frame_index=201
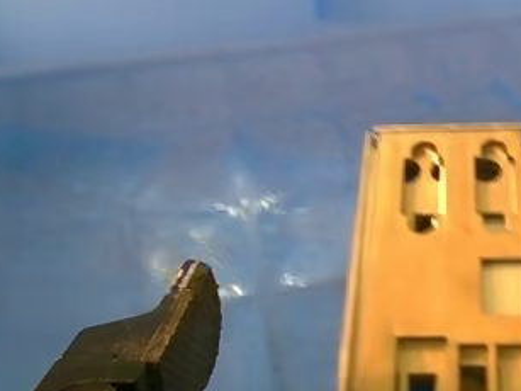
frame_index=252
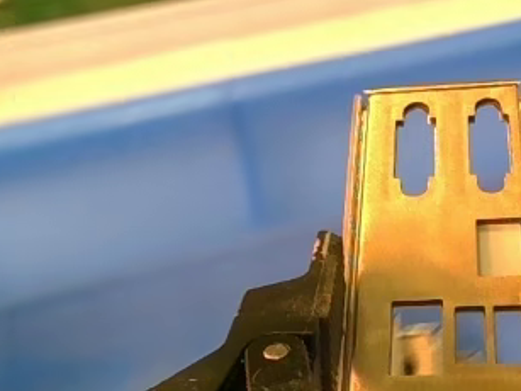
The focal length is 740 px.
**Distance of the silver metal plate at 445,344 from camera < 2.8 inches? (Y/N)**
N

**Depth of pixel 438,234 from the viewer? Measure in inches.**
6.4

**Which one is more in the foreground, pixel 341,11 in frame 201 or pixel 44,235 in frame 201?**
pixel 44,235 in frame 201

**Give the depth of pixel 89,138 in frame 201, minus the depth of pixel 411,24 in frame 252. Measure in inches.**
-6.1

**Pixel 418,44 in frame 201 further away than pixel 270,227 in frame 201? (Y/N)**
Y

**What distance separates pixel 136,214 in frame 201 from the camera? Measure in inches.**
8.6

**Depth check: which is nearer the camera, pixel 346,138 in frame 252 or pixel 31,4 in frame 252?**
pixel 346,138 in frame 252

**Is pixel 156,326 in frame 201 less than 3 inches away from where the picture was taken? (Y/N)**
N

